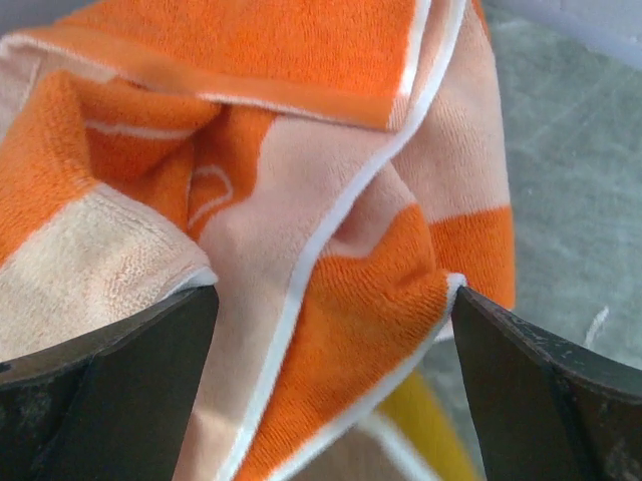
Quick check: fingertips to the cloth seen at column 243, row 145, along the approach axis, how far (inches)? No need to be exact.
2 in.
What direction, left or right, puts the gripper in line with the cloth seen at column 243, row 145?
Left.
